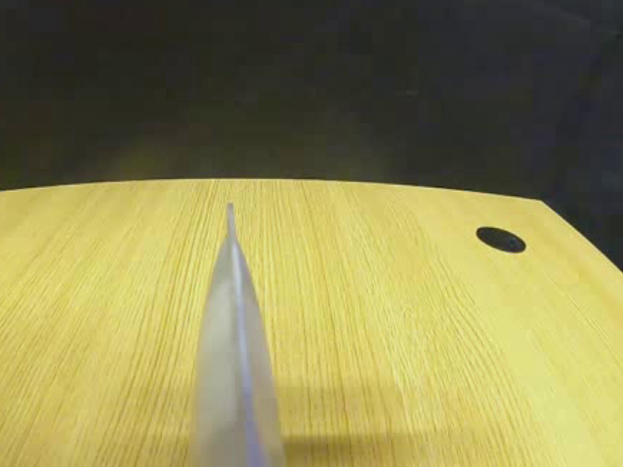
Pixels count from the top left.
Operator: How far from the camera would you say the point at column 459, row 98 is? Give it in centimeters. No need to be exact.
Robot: 50 centimeters
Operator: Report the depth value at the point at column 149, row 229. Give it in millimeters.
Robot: 426 millimeters
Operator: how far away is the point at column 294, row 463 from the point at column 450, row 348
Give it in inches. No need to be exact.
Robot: 6 inches
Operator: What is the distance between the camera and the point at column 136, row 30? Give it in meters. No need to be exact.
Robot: 0.41 meters
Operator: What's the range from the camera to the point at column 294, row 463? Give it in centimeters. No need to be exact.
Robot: 20 centimeters
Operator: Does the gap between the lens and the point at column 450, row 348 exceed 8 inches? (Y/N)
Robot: Y
